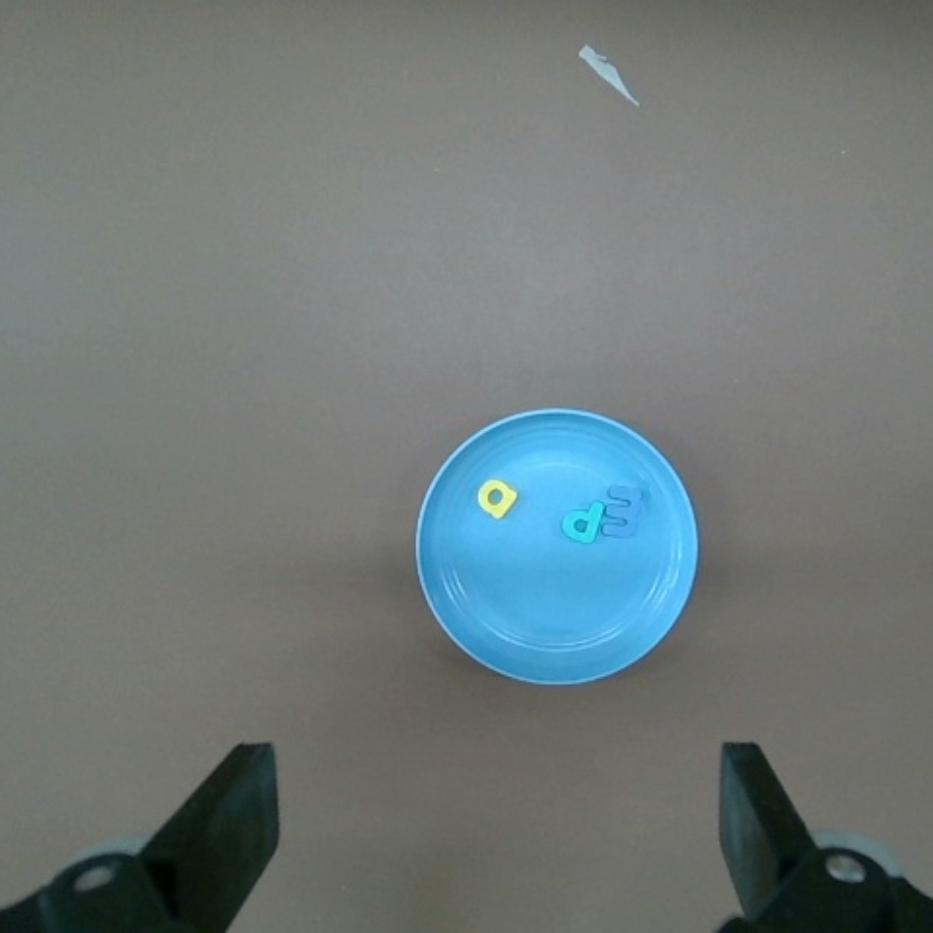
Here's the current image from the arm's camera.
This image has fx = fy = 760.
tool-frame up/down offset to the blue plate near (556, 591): down 57 mm
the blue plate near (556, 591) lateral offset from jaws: right 16 mm
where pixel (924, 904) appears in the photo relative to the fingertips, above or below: below
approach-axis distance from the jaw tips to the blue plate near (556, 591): 385 mm
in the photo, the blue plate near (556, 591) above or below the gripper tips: above
